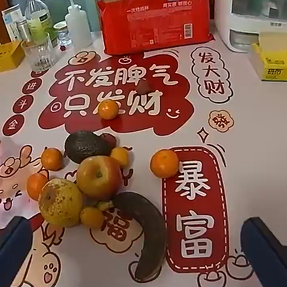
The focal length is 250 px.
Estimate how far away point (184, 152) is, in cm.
42.5
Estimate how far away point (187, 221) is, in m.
0.350
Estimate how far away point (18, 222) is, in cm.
10.3
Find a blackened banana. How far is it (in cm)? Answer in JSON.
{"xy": [148, 232], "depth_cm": 32.2}
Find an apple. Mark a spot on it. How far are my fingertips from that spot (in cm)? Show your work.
Where the fingertips would meet: pixel (138, 214), depth ≈ 12.9 cm
Apple: pixel (99, 177), depth ≈ 35.6 cm
Ahead = object depth - fingertip depth = 35.6 - 12.9 = 22.7 cm
Right of the fingertips ≈ -5.5 cm
Down from the fingertips ≈ 0.9 cm
Total distance = sqrt(ahead^2 + right^2 + down^2) = sqrt(22.7^2 + (-5.5)^2 + 0.9^2) = 23.4 cm
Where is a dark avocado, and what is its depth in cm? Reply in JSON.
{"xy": [87, 145], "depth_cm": 39.5}
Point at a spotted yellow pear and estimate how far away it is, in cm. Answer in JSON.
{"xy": [60, 202], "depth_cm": 32.8}
